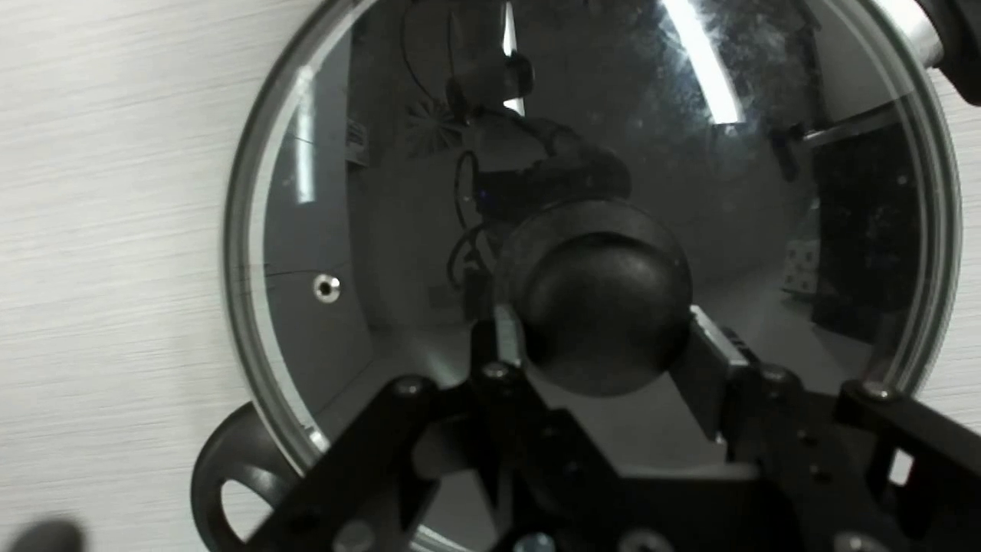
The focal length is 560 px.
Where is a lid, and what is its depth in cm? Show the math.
Pixel: (454, 113)
Endpoints: (225, 247), (951, 153)
Apparent span = sqrt((951 - 225)^2 + (247 - 153)^2) = 732 px
Real span: about 26.1 cm
Distance from the camera = focal length * real span / apparent span = 560 * 26.1 / 732 = 20.0 cm
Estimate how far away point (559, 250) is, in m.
0.154
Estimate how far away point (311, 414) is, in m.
0.224
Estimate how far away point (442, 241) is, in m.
0.211
